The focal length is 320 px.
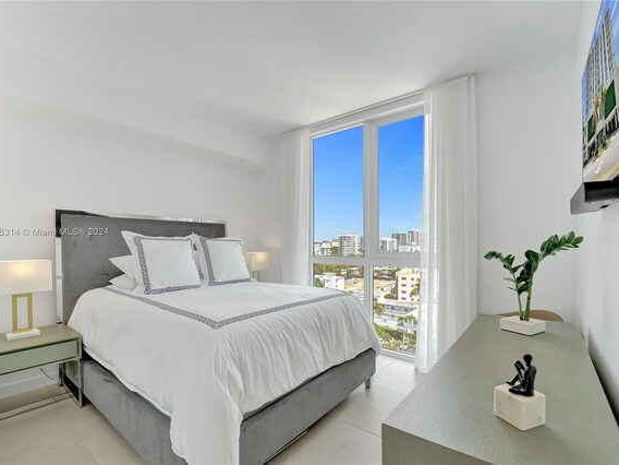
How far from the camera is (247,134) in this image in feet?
13.5

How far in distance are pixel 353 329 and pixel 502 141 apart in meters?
1.99

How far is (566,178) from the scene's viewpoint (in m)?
2.31

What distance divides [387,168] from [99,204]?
2932 millimetres

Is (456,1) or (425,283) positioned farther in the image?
(425,283)

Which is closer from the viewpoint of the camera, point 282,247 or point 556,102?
point 556,102

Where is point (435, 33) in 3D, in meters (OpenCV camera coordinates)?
(0.88, -1.38, 2.17)

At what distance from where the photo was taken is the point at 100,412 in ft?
7.07

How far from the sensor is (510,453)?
26.9 inches

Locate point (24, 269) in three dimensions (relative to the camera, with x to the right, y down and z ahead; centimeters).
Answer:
(-203, 26, 231)

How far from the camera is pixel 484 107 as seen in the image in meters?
2.69

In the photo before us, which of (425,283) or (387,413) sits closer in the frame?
(387,413)

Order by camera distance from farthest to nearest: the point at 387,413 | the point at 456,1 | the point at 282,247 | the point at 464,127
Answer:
1. the point at 282,247
2. the point at 464,127
3. the point at 387,413
4. the point at 456,1

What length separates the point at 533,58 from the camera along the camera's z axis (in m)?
2.43

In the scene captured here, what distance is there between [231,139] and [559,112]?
10.7 ft

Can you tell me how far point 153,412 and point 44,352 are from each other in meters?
1.19

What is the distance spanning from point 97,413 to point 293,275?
7.57 ft

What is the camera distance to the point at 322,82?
2.88 m

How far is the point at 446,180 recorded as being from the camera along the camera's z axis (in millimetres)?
2794

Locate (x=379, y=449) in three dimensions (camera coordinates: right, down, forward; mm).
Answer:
(416, 1274, 1846)

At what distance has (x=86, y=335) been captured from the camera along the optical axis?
2382mm

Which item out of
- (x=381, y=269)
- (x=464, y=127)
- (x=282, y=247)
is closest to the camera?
(x=464, y=127)

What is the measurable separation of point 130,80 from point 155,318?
2.21 meters
